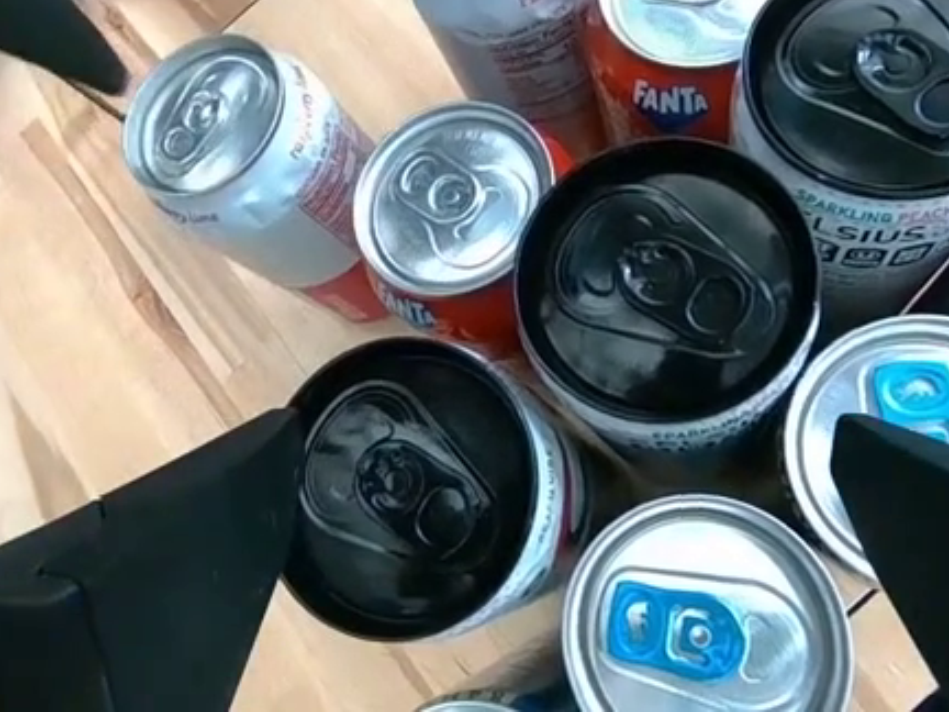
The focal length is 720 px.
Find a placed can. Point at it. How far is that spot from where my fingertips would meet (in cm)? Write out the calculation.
Where the fingertips would meet: at (588, 437), depth ~ 10.9 cm
Placed can: at (220, 141), depth ~ 20.9 cm
Forward = object depth - fingertip depth = 20.9 - 10.9 = 10.0 cm
Right of the fingertips ~ -9.9 cm
Down from the fingertips ~ -7.0 cm
Distance = sqrt(forward**2 + right**2 + down**2) = sqrt(10.0**2 + (-9.9)**2 + (-7.0)**2) = 15.7 cm
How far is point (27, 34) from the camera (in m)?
0.20
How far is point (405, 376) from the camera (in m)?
0.14
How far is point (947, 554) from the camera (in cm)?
8.3
